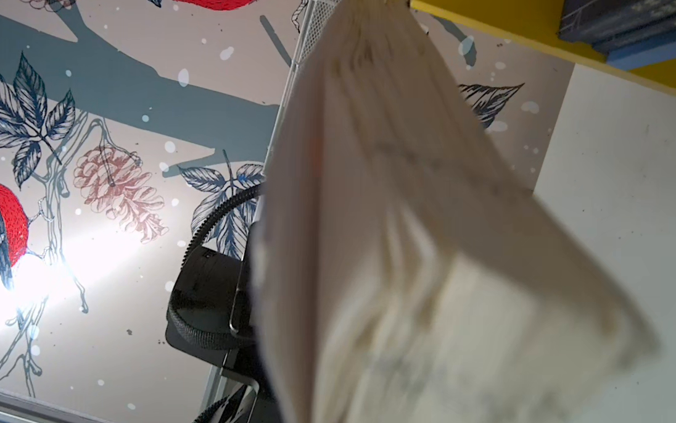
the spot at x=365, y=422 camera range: 8.1 cm
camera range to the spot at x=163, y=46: 63.5 cm
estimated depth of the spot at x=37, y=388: 75.0 cm
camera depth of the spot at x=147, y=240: 69.5 cm
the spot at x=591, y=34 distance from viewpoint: 18.7 cm
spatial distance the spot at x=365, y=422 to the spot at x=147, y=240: 68.7 cm
